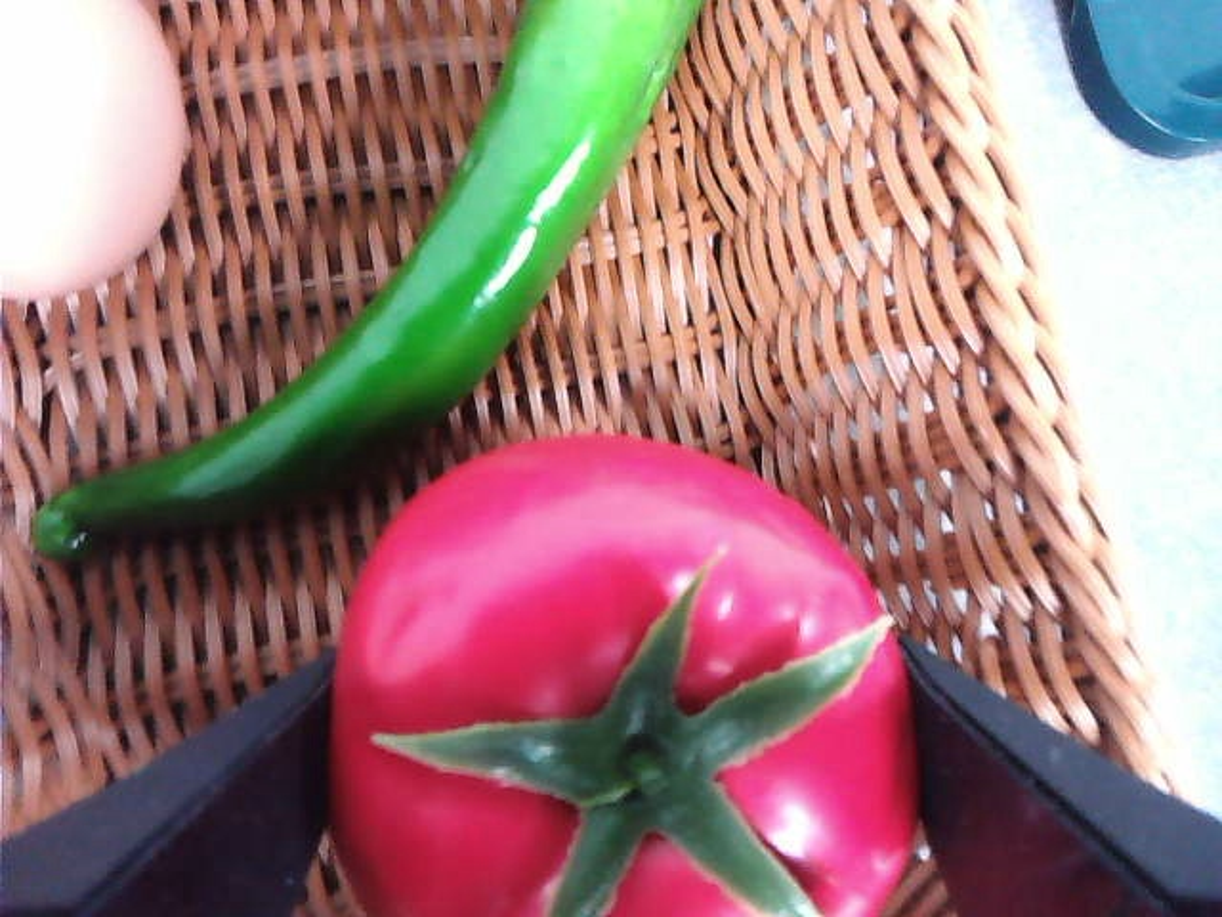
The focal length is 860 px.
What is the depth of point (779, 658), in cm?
10.1
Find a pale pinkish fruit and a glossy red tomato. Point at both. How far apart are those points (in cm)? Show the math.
Pale pinkish fruit: pixel (67, 132), depth ≈ 13.1 cm
Glossy red tomato: pixel (573, 593), depth ≈ 9.9 cm
Difference across the image ≈ 10.1 cm
Depth difference = 13.1 - 9.9 = 3.2 cm
Distance = √(difference across the image² + depth difference²) = √(10.1² + 3.2²) = 10.6 cm
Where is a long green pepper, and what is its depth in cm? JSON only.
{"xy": [478, 249], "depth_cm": 14.7}
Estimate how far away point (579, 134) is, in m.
0.150
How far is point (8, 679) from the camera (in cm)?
14.1
